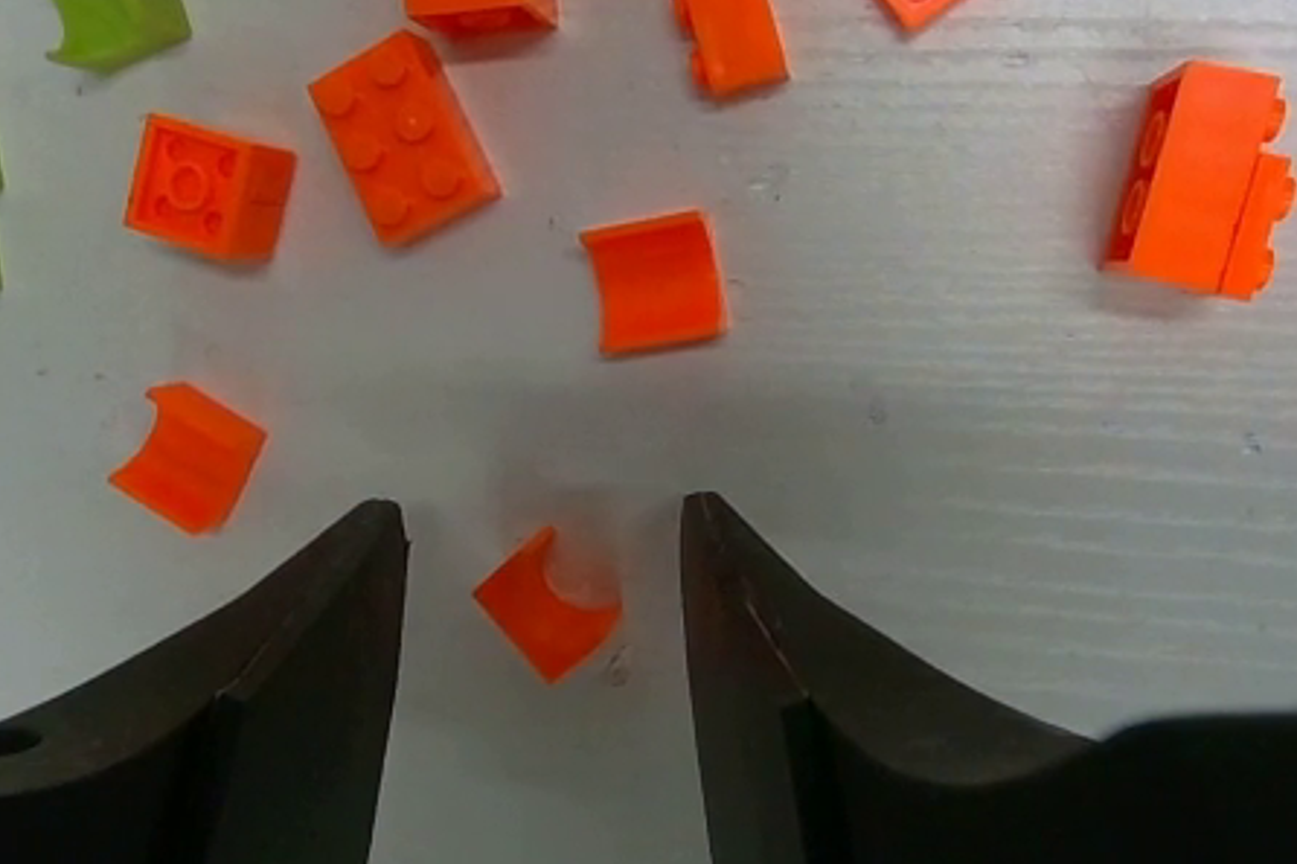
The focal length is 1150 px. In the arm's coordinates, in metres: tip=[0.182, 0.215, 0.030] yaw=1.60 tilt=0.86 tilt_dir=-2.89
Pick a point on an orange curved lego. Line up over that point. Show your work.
Orange curved lego: at (548, 603)
Where the gripper would land: (561, 508)
Offset right in the picture ≈ -0.001 m
Offset up in the picture ≈ -0.013 m
Picture right, in the arm's axes = (cos(yaw), sin(yaw)) = (cos(1.60), sin(1.60)) = (-0.029, 1.000)
Picture up, in the arm's axes = (-sin(yaw), cos(yaw)) = (-1.000, -0.029)
Move = offset right × picture right + offset up × picture up = -0.001 × (-0.029, 1.000) + (-0.013) × (-1.000, -0.029) = (0.013, -0.001) m
Target = tip + move = (0.182, 0.215) + (0.013, -0.001) = (0.195, 0.214) m
Length of the move = √(0.013² + (-0.001)²) = 0.013 m
Lined up to begin with (within 0.02 m)? 0.013 < 0.02, so yes
